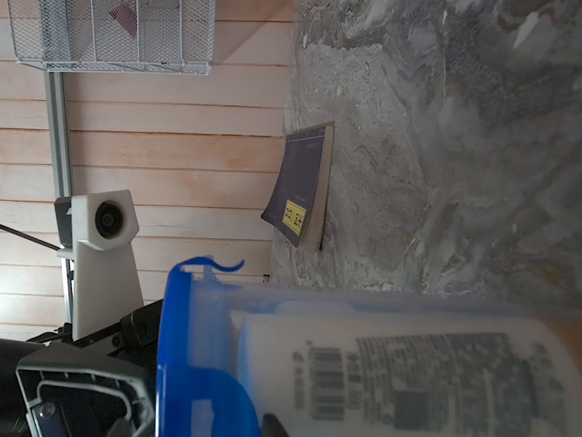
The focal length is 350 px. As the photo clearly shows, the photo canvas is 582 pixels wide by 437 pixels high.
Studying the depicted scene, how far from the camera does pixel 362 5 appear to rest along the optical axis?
0.322 m

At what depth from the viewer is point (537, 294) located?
16.4 cm

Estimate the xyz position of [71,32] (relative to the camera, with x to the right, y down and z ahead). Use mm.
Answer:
(-376, -303, 534)

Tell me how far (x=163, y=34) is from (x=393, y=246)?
516mm

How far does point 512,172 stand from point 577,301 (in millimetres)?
54

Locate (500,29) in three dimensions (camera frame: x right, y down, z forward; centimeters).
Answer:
(8.7, -7.7, 18.7)

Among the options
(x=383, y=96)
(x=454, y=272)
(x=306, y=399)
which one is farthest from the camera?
(x=383, y=96)

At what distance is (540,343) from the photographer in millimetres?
128

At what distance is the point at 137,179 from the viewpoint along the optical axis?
25.62 inches

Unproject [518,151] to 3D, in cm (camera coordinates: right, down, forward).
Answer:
(9.0, -2.5, 17.6)

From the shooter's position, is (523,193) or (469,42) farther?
(469,42)

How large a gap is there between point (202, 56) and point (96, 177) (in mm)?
300

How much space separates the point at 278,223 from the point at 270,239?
220mm

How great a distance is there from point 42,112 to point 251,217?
0.455 metres

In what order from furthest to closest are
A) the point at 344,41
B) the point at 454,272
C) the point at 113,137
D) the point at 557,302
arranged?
the point at 113,137 > the point at 344,41 > the point at 454,272 > the point at 557,302

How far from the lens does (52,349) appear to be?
0.138 meters

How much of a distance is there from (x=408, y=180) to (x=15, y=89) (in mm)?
692

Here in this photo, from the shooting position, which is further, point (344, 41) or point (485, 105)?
point (344, 41)

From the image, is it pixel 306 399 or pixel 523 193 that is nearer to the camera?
pixel 306 399

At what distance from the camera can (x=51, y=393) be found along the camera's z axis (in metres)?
0.130

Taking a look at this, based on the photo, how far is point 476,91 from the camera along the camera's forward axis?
20.0 centimetres

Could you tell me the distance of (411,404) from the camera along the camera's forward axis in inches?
4.24

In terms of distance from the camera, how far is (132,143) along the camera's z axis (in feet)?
2.075
